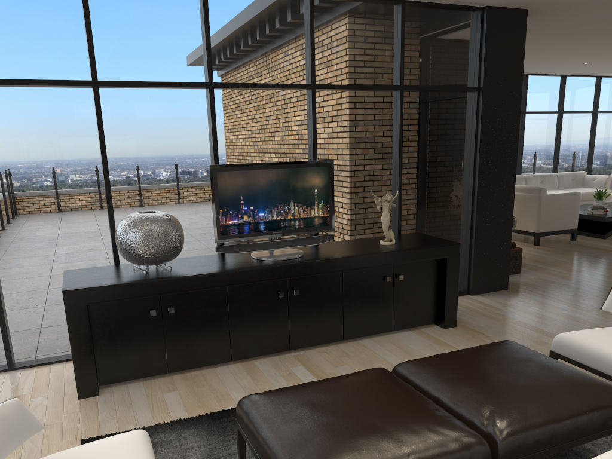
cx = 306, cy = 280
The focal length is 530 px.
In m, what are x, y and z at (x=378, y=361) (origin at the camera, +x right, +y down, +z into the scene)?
(0.54, 0.60, 3.90)

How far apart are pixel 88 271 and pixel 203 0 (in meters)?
2.15

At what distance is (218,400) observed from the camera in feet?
11.1

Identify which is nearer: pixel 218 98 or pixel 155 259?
pixel 155 259

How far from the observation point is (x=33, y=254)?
12.7 ft

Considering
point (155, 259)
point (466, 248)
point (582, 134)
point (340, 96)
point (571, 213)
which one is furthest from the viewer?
point (582, 134)

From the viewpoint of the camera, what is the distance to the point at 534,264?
672cm

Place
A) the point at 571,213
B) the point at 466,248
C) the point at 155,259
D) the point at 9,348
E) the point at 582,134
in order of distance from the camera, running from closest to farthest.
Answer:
the point at 155,259 → the point at 9,348 → the point at 466,248 → the point at 571,213 → the point at 582,134

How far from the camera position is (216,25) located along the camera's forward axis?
4004 mm

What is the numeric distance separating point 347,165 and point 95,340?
2.56 m

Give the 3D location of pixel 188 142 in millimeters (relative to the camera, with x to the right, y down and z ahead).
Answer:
(-916, -1072, 4113)

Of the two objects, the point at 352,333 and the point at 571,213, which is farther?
the point at 571,213

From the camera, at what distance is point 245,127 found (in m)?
4.26

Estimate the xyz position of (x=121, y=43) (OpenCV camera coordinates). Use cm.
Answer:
(-132, -170, 378)

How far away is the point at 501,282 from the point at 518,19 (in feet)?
8.39

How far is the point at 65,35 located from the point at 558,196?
22.4 feet

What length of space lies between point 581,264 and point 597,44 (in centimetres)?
299

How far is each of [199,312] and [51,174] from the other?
4.81 feet

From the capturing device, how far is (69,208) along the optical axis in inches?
153

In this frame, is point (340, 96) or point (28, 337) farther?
point (340, 96)

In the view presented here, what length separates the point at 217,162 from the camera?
4185 millimetres

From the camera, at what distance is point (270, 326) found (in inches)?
156

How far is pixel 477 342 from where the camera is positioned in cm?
422
